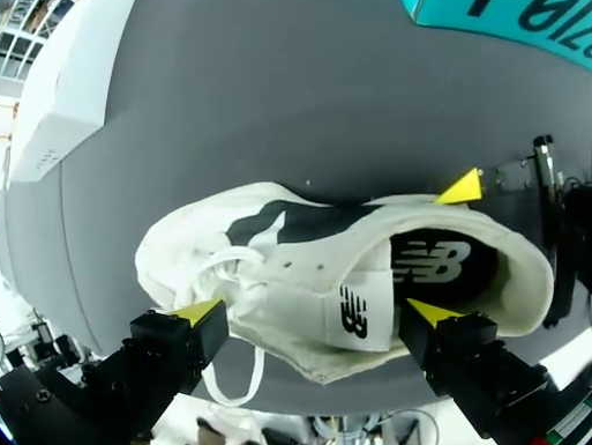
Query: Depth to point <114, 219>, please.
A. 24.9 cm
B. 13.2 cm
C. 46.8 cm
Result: A
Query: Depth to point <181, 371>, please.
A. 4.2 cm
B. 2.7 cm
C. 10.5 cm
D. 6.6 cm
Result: D
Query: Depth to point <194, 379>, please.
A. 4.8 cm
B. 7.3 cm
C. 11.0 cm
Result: B
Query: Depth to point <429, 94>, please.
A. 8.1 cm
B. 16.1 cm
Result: B
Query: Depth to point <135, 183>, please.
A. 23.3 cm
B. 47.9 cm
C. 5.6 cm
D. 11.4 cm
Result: A
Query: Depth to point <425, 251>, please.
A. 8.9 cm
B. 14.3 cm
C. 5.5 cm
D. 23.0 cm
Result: B
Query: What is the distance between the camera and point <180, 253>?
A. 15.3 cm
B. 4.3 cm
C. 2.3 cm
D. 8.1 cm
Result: A
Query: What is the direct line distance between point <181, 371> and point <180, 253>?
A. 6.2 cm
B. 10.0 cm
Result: B
